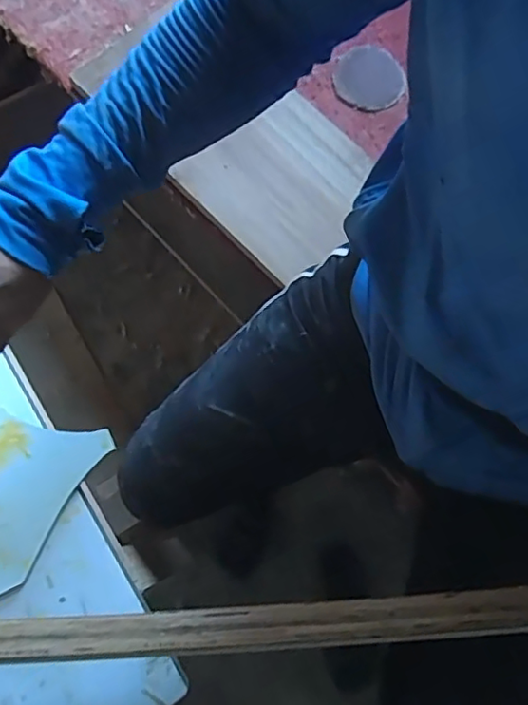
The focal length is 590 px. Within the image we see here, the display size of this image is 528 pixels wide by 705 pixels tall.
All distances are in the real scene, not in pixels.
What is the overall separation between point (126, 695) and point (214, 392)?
0.887 feet

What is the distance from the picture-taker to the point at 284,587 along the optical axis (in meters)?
1.14

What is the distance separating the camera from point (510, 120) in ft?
0.71

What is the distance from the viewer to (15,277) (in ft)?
1.26

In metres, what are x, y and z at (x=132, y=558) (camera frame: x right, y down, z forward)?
(-0.138, 0.213, 0.631)

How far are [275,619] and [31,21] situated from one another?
2.637 ft

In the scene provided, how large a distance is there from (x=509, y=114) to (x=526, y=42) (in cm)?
2.6

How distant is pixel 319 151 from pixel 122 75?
359mm

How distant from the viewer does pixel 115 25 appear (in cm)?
78.5

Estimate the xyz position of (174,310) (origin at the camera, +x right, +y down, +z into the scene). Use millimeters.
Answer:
(-216, -107, 1423)

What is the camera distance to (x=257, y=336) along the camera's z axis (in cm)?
58.5

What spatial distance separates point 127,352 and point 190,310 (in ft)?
0.58

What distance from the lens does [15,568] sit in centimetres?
52.7

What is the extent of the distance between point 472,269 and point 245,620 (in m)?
0.29

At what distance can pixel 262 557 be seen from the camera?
1175mm

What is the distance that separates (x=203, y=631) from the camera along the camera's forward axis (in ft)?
1.40

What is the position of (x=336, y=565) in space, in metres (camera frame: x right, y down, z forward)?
(0.138, 0.403, 1.158)

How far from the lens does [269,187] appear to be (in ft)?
2.30
